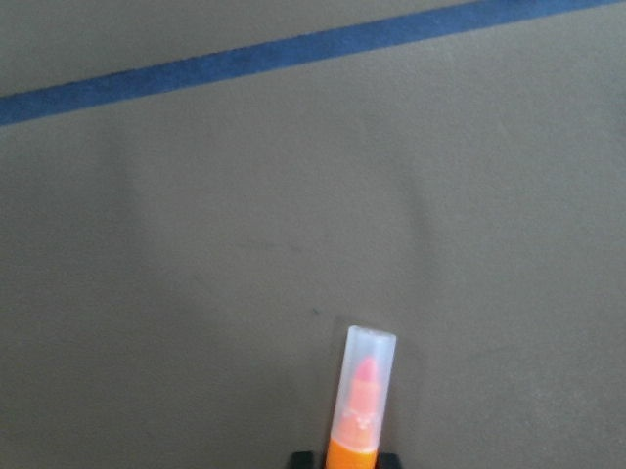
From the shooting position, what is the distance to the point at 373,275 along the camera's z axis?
154mm

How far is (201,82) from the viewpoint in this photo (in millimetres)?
158

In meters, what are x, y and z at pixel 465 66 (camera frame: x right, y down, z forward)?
(0.052, -0.059, 0.157)

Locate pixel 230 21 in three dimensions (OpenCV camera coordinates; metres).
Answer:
(-0.029, -0.076, 0.159)

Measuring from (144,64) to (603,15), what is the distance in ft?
0.529

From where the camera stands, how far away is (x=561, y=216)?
0.154m

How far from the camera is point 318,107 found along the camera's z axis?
0.515ft

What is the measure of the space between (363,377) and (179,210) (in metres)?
0.083

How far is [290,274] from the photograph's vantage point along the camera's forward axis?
154 millimetres

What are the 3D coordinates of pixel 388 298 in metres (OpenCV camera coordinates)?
(0.025, 0.021, 0.153)

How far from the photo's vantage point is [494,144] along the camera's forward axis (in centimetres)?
15.6

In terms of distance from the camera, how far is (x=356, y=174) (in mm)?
156

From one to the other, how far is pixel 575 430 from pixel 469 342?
4.5cm

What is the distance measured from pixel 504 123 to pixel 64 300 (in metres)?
0.162

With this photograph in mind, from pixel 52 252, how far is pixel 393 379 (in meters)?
0.123

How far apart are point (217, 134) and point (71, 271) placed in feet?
0.224

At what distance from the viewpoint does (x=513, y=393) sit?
15.2 cm

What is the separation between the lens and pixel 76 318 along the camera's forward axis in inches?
6.06
